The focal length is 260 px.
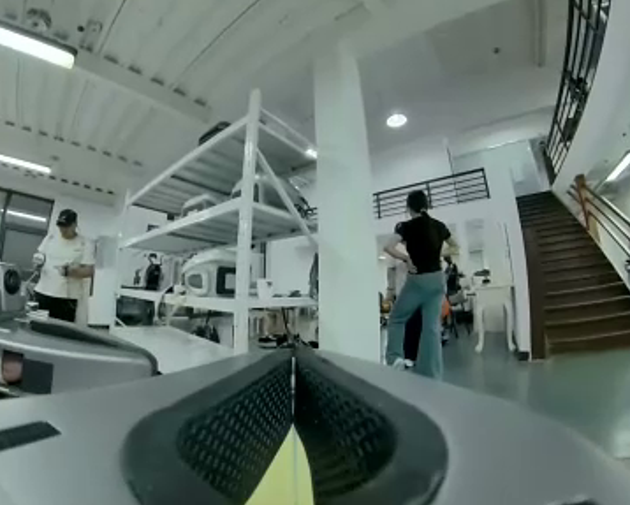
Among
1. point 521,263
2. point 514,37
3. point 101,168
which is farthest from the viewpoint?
point 514,37

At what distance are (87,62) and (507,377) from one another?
13.671 ft

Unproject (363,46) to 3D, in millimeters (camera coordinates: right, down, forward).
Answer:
(338, -1321, 1413)

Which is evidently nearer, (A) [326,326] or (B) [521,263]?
(A) [326,326]

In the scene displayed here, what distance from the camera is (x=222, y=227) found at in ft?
4.745

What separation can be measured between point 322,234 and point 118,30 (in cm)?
212.2

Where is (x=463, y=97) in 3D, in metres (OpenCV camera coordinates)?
(3.537, -3.478, 5.141)

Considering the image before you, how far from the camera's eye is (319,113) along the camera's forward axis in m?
1.408

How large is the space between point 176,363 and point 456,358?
2.566 meters

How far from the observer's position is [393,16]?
1.198 metres

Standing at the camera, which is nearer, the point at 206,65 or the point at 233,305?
the point at 233,305

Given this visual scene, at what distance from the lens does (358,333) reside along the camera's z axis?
1.237 metres

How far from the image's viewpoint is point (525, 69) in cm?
410.3

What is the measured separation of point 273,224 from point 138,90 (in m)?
1.796

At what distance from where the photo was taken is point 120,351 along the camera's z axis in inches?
5.32

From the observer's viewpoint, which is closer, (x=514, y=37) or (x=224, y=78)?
(x=224, y=78)

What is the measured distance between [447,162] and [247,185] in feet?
20.805

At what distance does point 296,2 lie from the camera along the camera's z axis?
1.274 metres

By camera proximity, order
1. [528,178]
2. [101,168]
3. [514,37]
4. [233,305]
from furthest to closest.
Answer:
[528,178], [514,37], [101,168], [233,305]

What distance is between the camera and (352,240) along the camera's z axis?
1270mm

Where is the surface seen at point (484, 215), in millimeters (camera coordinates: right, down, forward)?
(3587, -692, 5102)

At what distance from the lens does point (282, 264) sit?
6387 millimetres

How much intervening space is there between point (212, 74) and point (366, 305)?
2.163 m
